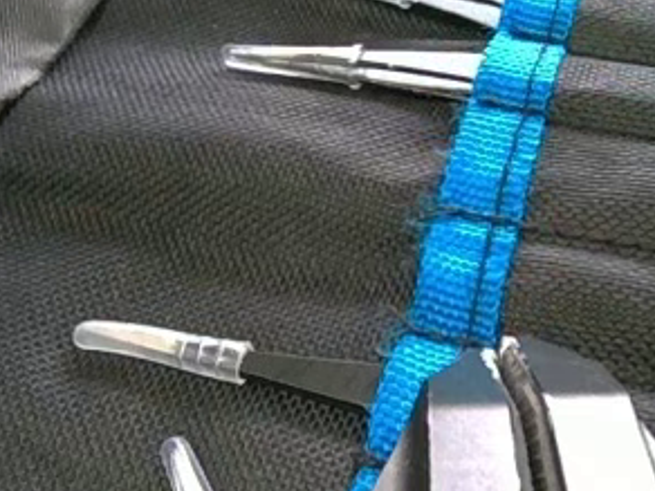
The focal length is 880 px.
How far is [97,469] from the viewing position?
0.114 meters

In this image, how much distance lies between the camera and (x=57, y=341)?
0.423 feet

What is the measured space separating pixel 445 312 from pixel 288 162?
0.036 meters

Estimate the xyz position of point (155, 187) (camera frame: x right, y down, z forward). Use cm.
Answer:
(-2.6, -0.9, 14.0)

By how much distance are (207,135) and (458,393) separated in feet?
0.261

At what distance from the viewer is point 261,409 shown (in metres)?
0.119

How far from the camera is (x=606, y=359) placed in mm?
113

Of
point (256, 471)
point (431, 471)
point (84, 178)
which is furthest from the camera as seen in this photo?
point (84, 178)

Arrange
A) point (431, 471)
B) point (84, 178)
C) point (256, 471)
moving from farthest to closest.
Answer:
point (84, 178) > point (256, 471) > point (431, 471)

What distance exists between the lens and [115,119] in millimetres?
150

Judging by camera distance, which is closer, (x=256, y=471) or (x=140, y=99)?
(x=256, y=471)

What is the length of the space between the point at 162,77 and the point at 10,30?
3.6cm

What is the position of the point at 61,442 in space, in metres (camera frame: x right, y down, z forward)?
(-0.035, 0.026, 0.117)

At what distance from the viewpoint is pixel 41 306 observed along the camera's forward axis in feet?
0.440

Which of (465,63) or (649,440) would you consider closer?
(649,440)

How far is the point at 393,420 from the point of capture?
0.363 ft

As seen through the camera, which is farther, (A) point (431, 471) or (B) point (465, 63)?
(B) point (465, 63)

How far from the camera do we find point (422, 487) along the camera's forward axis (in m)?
0.066

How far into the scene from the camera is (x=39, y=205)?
0.145 meters

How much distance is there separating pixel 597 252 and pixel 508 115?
0.099 ft

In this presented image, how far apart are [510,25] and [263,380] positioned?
0.257 feet

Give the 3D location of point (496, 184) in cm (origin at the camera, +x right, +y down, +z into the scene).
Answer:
(2.5, -0.9, 13.1)

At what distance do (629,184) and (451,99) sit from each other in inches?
1.37
